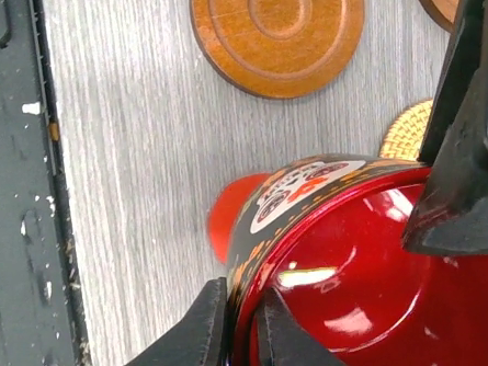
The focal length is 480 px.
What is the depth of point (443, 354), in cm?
17.6
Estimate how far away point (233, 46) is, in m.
0.284
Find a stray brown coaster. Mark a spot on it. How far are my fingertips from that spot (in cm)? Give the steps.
Where the fingertips would meet: at (241, 292), depth ≈ 14.9 cm
Stray brown coaster: at (279, 22), depth ≈ 29.0 cm
Forward = object depth − fingertip depth = 29.0 − 14.9 = 14.1 cm
Right of the fingertips ≈ 2.0 cm
Down from the fingertips ≈ -15.0 cm
Total distance = √(forward² + right² + down²) = √(14.1² + 2.0² + (-15.0)²) = 20.7 cm
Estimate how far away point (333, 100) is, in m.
0.314
